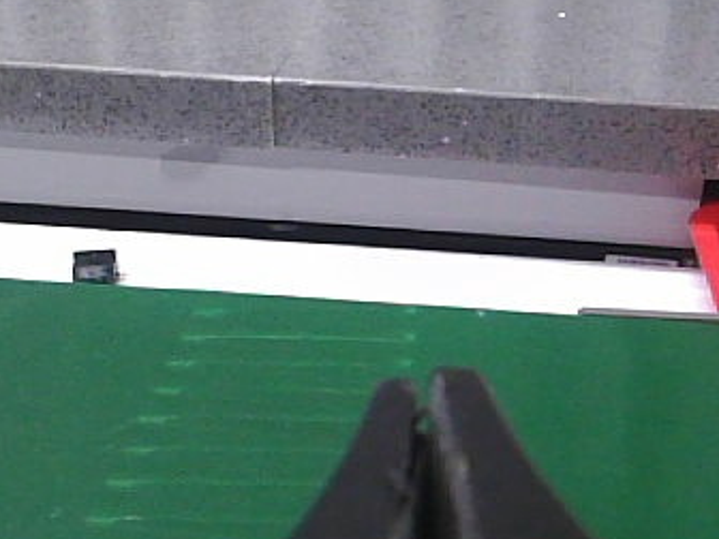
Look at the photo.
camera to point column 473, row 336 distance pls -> approx. 37.1 cm
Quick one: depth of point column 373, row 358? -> approx. 35.9 cm
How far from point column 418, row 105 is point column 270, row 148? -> approx. 8.2 cm
